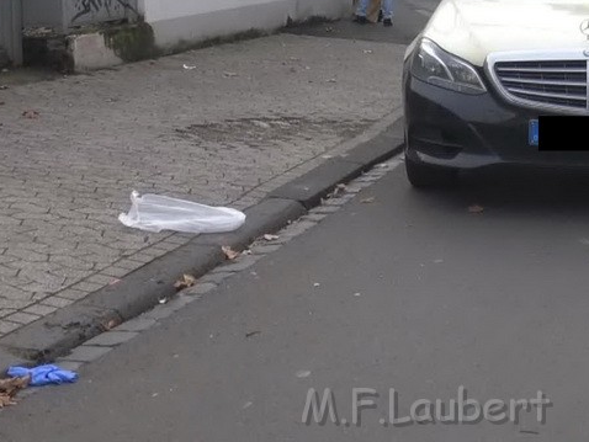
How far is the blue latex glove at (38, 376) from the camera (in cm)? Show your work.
Edge pixels: (9, 377), (76, 372)
Actual size ≈ 23.9 cm
Apparent size = √((76 − 9)² + (377 − 372)²) = 67 px
Focal length ≈ 1240 px
Distance from the camera = focal length × actual size / apparent size = 1240 × 23.9 / 67 = 442.3 cm
